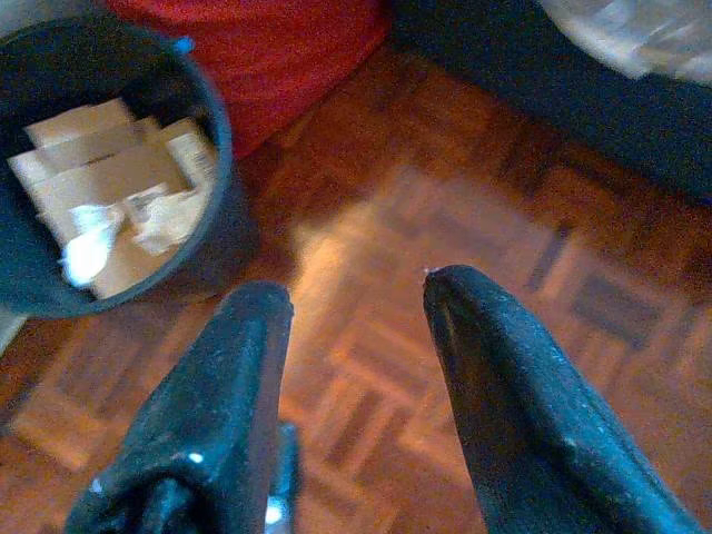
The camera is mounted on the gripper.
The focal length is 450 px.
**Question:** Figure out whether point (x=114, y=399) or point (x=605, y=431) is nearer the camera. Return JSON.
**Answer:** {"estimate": "point (x=605, y=431)"}

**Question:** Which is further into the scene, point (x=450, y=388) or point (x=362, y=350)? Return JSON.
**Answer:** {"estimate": "point (x=362, y=350)"}

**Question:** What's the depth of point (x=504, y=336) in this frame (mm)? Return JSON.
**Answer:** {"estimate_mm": 67}

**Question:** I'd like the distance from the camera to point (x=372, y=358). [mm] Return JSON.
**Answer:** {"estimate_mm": 636}

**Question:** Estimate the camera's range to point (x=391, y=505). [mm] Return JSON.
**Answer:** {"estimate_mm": 607}

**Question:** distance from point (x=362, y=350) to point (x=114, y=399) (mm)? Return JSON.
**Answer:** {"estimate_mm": 352}

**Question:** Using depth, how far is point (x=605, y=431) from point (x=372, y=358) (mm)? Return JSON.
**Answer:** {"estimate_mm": 591}

